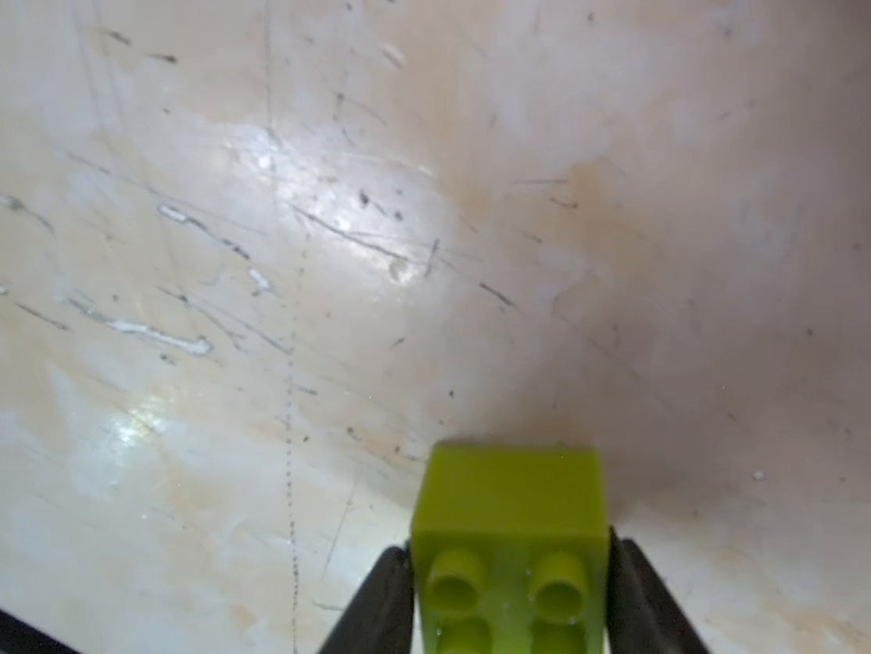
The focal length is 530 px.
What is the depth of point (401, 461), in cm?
10.3
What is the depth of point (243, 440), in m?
0.104
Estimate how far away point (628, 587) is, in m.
0.082
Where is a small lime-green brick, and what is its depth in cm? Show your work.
Location: (512, 520)
Opposite edges: (412, 566), (606, 573)
Apparent size = √((606 − 412)² + (573 − 566)²) = 194 px
Physical size ≈ 3.1 cm
Depth = focal length × physical size ÷ apparent size = 530 × 3.1 ÷ 194 = 8.5 cm
